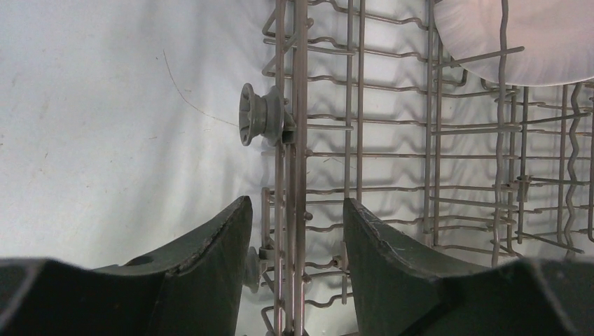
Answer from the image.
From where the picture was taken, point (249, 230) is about 15.4 centimeters away.
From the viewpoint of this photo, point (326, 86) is 23.9 centimeters away.
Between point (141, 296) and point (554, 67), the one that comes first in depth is point (141, 296).
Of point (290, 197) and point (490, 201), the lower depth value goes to point (290, 197).
